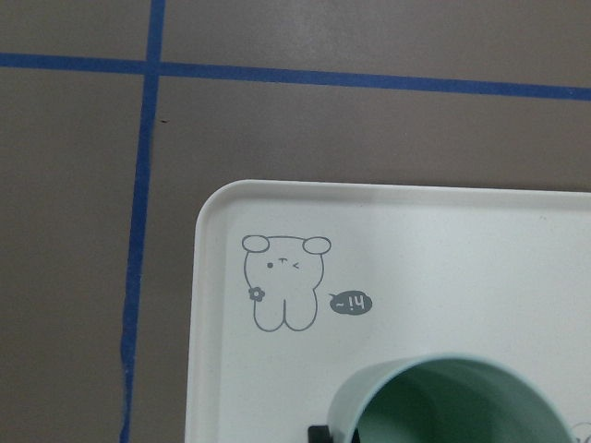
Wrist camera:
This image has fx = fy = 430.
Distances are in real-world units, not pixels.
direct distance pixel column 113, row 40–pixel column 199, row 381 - 242 millimeters
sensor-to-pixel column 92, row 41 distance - 298 millimeters
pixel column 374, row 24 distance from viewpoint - 314 millimeters
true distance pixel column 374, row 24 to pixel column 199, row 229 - 197 millimeters
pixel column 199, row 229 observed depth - 278 millimeters
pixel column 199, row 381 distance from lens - 274 millimeters
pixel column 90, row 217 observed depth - 285 millimeters
